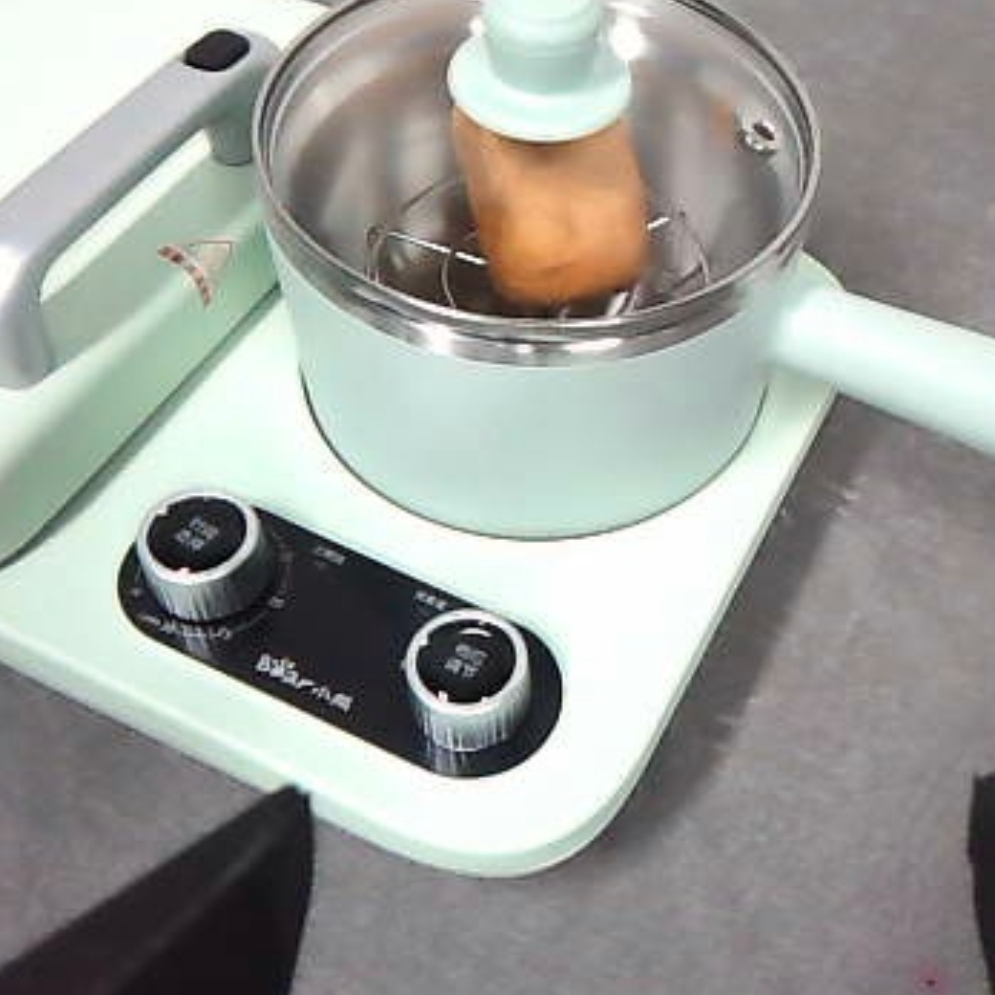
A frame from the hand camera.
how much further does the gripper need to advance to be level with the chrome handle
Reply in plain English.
Projected onto the approach axis, the distance from the fingertips to the chrome handle comes to 26.1 cm.

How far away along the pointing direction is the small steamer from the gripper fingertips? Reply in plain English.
Projected onto the approach axis, the distance from the fingertips to the small steamer comes to 22.4 cm.

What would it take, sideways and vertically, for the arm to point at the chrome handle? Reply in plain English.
The gripper is lined up with the chrome handle once it moves 15.6 cm left and 2.1 cm up.

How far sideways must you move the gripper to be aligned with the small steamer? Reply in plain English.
Measured sideways from the fingers, the position of the small steamer is 3.3 cm left.

